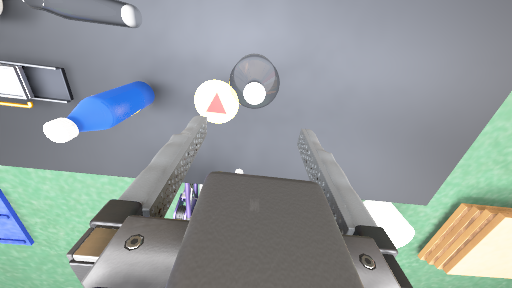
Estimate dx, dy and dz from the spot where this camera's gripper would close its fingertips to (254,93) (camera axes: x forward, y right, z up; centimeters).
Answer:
(10.7, 0.0, 6.1)

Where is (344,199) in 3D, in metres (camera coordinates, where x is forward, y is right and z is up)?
(0.093, 0.043, -0.027)

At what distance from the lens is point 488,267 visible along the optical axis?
1.72 metres

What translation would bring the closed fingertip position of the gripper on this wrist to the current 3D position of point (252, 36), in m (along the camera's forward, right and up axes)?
(0.222, -0.005, 0.208)

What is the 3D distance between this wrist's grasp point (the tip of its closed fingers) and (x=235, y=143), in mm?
341

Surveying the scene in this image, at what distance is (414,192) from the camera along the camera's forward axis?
589 mm

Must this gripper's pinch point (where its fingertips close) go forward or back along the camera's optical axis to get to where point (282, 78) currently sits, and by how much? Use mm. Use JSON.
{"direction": "forward", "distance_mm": 261}

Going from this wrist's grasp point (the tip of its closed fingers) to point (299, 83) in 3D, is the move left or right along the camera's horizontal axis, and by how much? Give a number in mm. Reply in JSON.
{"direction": "right", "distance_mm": 101}

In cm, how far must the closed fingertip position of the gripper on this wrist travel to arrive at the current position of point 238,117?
31.1

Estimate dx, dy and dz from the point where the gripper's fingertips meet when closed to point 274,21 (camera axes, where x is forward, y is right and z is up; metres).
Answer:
(0.210, 0.039, 0.231)

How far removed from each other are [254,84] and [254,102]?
2.6 cm

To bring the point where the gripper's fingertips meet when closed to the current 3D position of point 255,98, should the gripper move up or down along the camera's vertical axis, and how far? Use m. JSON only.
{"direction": "up", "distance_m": 0.055}

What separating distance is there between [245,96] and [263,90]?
2.7cm

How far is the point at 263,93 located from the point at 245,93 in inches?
1.02

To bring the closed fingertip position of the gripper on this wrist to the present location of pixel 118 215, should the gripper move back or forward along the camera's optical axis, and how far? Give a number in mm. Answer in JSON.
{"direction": "back", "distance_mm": 101}

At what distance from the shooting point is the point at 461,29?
38.7cm

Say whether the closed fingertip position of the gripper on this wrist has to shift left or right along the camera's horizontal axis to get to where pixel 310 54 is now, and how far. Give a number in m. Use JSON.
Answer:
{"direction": "right", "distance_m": 0.118}

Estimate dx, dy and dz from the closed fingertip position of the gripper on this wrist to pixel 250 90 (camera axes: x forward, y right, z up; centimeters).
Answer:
(10.5, -0.6, 6.5)

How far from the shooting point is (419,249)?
2.04 meters

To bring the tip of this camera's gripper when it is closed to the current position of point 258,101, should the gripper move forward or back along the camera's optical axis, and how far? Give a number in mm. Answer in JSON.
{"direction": "forward", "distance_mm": 113}
